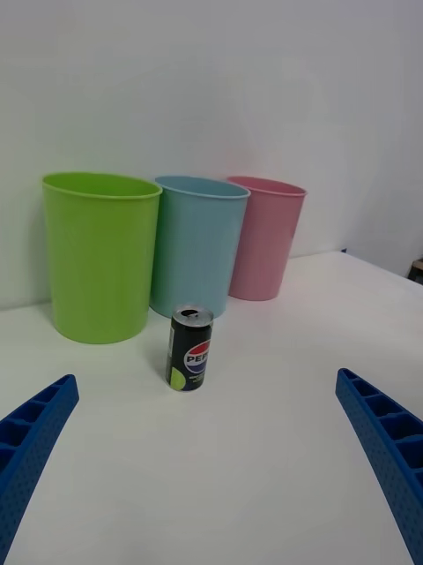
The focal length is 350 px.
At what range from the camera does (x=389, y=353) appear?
1.940 feet

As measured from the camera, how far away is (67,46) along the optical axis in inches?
18.24

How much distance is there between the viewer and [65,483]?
1.032 feet

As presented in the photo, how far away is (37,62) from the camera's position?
0.452 metres

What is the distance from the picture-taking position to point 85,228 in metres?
0.433

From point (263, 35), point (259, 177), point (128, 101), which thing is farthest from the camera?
point (259, 177)

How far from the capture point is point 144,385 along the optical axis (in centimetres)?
45.0

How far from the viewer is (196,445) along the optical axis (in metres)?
0.372

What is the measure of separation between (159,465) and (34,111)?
478 millimetres

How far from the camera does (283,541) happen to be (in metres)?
0.293

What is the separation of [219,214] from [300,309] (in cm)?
29.4

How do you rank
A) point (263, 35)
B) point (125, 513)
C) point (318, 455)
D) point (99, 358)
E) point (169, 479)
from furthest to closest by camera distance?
1. point (263, 35)
2. point (99, 358)
3. point (318, 455)
4. point (169, 479)
5. point (125, 513)

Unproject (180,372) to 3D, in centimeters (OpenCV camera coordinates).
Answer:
(-3.8, 11.0, 43.4)

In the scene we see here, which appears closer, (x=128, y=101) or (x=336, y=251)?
(x=128, y=101)

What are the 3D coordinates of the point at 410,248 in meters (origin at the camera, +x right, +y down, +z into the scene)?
(0.841, -0.151, 1.446)

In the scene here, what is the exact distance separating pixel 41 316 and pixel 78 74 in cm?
36.6

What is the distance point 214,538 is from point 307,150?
2.605 ft

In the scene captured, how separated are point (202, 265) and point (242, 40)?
411 mm

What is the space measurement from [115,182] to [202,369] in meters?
0.329

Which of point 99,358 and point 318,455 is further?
point 99,358

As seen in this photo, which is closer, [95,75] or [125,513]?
[125,513]

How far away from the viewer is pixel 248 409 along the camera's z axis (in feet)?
1.412

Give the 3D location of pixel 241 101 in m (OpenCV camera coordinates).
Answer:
(0.059, -0.351, 0.660)
